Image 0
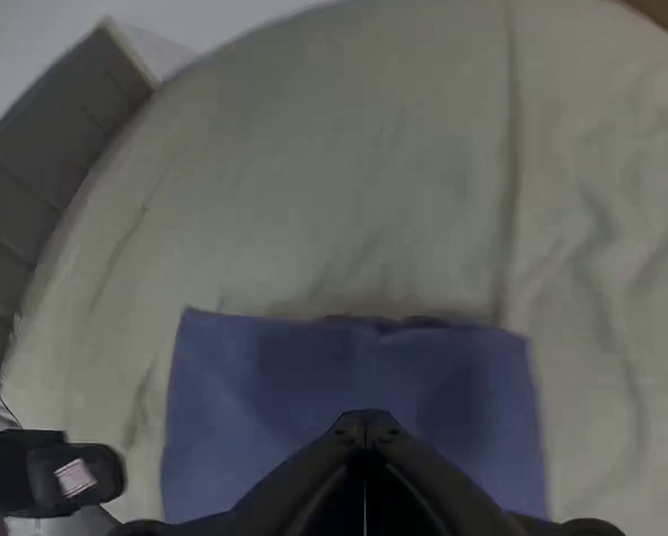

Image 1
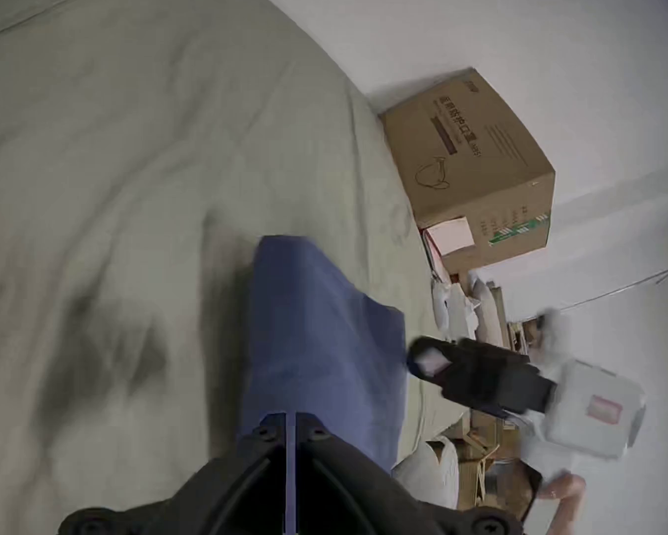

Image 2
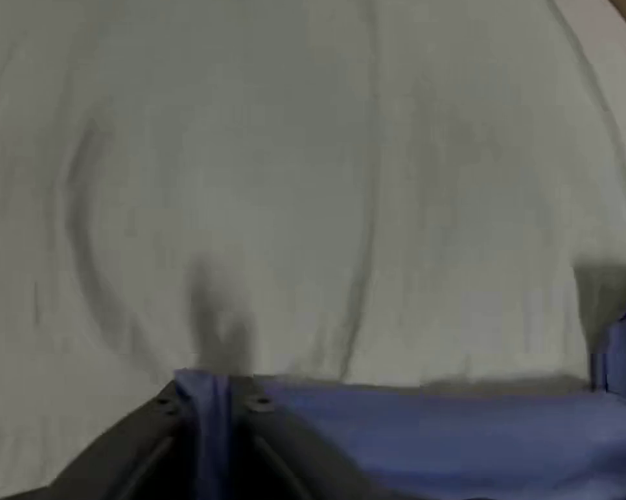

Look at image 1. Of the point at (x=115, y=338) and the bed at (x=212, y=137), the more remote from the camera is the bed at (x=212, y=137).
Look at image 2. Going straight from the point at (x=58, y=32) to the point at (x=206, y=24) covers 81 millimeters.
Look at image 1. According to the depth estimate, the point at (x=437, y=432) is 502 millimeters from the camera.
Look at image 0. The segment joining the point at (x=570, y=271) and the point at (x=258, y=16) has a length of 1108 millimeters.
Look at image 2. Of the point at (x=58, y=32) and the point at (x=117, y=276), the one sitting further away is the point at (x=58, y=32).
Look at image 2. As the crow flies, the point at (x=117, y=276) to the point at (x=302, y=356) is 70 millimeters.
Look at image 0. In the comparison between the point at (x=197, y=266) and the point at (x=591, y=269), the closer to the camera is the point at (x=591, y=269).
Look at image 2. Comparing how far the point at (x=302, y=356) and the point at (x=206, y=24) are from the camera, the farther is the point at (x=206, y=24).
